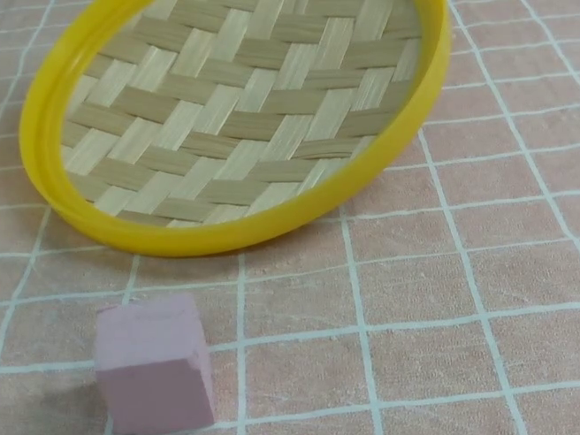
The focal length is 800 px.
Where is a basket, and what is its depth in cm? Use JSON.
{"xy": [224, 110], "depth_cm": 42.6}
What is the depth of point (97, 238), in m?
0.373
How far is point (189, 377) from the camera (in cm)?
27.3
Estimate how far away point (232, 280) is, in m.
0.351
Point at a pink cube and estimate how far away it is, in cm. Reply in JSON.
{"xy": [153, 353], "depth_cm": 27.0}
